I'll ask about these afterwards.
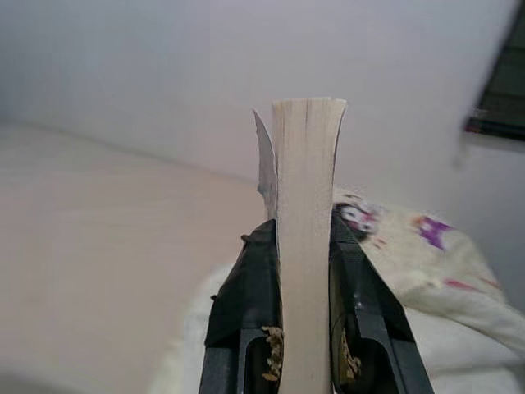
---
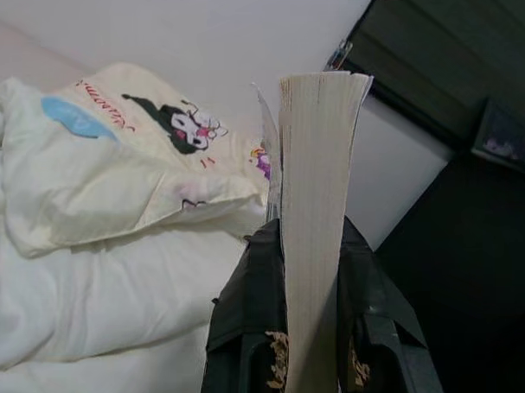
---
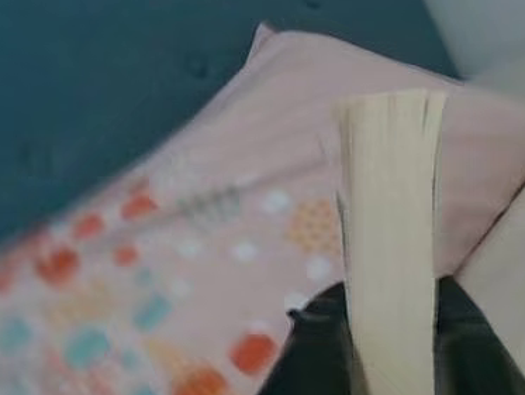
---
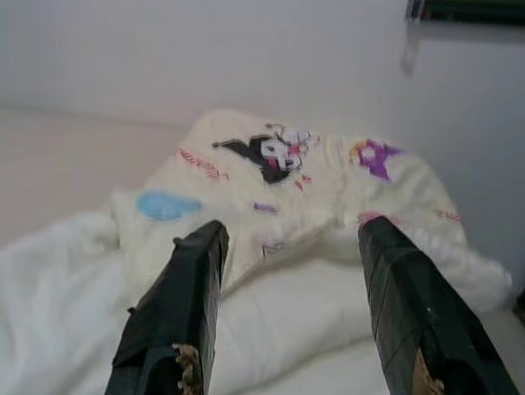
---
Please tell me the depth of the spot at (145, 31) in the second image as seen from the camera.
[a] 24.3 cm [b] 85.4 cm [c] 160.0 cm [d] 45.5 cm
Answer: [b] 85.4 cm
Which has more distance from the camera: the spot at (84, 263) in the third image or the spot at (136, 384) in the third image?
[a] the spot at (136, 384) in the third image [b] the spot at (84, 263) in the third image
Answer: [b] the spot at (84, 263) in the third image
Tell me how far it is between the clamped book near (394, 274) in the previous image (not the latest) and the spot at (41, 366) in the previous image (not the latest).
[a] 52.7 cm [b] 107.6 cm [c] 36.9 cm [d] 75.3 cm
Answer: [c] 36.9 cm
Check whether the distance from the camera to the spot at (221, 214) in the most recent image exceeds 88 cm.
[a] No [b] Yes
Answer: [a] No
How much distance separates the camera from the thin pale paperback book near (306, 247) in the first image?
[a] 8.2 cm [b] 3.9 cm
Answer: [a] 8.2 cm
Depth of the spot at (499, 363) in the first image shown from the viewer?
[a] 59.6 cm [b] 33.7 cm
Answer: [a] 59.6 cm
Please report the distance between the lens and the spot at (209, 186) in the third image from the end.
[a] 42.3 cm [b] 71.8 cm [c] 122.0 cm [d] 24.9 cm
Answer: [a] 42.3 cm
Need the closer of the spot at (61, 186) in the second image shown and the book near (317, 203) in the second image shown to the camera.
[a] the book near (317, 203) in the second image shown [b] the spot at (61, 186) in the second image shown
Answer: [a] the book near (317, 203) in the second image shown
